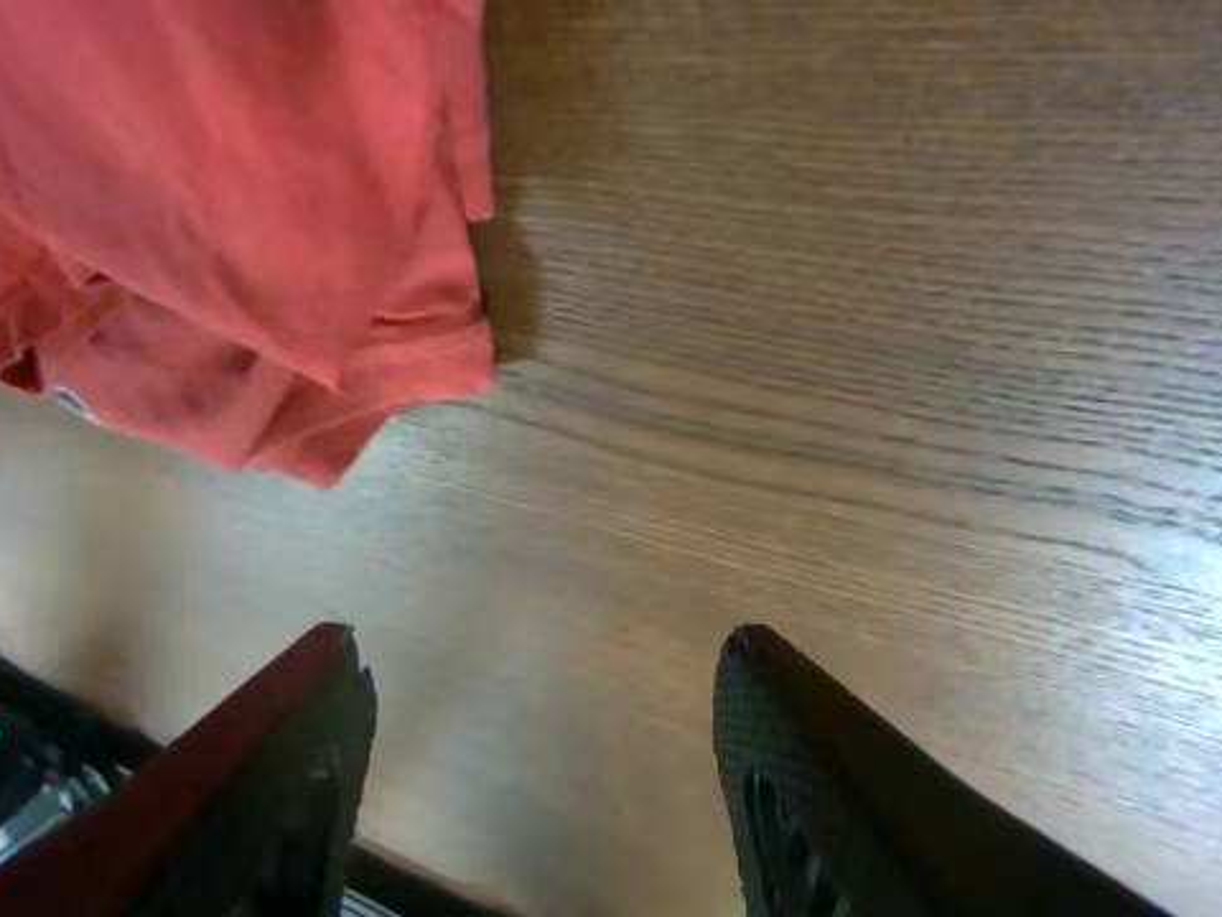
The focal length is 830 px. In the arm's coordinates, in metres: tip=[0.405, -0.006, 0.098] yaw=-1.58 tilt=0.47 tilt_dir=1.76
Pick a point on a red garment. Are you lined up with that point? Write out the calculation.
Red garment: at (217, 212)
Where the gripper would land: (771, 387)
Offset right in the image ≈ -0.100 m
Offset up in the image ≈ 0.038 m
Image right, in the arm's axes = (cos(yaw), sin(yaw)) = (cos(-1.58), sin(-1.58)) = (-0.009, -1.000)
Image up, in the arm's axes = (-sin(yaw), cos(yaw)) = (1.000, -0.009)
Move = offset right · image right + offset up · image up = -0.100 · (-0.009, -1.000) + 0.038 · (1.000, -0.009) = (0.039, 0.100) m
New position = tip + move = (0.405, -0.006) + (0.039, 0.100) = (0.444, 0.094) m
Distance to move = √(0.039² + 0.100²) = 0.107 m
Lined up (within 0.02 m)? 0.107 ≥ 0.02, so no
